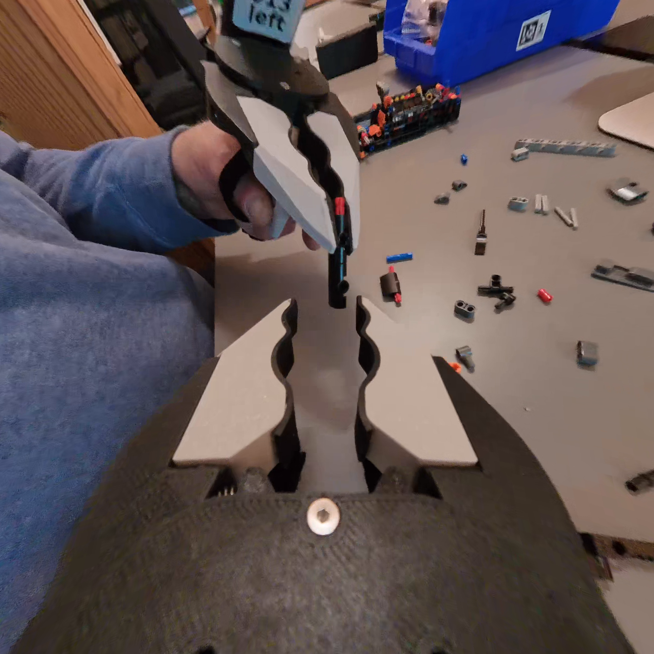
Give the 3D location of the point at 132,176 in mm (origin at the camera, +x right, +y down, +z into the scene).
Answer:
(-160, -124, 225)

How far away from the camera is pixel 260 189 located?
0.546 feet

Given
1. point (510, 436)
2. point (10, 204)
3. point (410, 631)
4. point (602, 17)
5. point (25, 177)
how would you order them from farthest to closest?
point (602, 17)
point (25, 177)
point (10, 204)
point (510, 436)
point (410, 631)

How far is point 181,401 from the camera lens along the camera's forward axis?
0.08 m

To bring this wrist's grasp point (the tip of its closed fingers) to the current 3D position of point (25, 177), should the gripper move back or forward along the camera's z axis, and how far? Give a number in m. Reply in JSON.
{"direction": "forward", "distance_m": 0.092}

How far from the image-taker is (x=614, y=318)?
0.600ft

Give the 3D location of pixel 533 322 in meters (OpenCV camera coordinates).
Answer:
(0.147, -0.004, 0.195)

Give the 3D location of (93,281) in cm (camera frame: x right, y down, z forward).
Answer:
(-15.4, -3.0, 18.1)

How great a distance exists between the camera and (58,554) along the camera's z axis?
122mm

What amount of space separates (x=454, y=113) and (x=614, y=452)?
1.370ft

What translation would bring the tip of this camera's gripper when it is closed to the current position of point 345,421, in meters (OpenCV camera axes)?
(0.012, 0.080, 0.037)

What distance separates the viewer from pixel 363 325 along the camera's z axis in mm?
115

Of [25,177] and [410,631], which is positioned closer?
[410,631]

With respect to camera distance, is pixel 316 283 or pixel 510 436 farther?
pixel 316 283

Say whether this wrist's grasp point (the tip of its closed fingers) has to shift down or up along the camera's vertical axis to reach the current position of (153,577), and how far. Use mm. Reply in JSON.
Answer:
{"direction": "down", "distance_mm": 53}

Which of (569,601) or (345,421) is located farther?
(345,421)

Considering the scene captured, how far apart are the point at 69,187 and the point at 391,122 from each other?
364 mm

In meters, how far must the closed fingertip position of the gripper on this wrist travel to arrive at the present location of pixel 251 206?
0.08

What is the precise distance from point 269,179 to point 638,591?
25.1cm

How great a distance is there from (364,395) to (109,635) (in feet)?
0.20

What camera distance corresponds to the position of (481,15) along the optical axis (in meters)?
0.36

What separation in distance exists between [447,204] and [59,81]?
0.63 m

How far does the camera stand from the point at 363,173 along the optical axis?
0.36 meters

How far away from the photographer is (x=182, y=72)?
179.4 centimetres

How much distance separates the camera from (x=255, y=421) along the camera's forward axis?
71 mm

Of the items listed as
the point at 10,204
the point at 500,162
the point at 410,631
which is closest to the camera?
the point at 410,631
